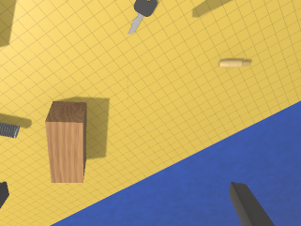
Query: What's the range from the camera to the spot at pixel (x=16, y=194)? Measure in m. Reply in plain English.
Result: The estimated depth of the spot at pixel (x=16, y=194) from the camera is 0.377 m.
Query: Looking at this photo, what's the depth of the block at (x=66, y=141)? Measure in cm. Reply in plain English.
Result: From the lens, the block at (x=66, y=141) is about 27.4 cm away.
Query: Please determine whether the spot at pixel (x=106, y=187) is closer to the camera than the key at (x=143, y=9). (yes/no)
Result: no
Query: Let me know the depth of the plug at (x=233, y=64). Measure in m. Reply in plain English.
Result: In camera coordinates, the plug at (x=233, y=64) has a depth of 0.272 m.
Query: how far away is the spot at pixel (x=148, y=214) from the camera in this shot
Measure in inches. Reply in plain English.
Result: Measured from the camera, the spot at pixel (x=148, y=214) is 74.6 in away.
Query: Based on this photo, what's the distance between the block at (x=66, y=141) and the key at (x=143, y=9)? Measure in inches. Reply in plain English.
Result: The key at (x=143, y=9) lies at a distance from the block at (x=66, y=141) of about 6.5 in.
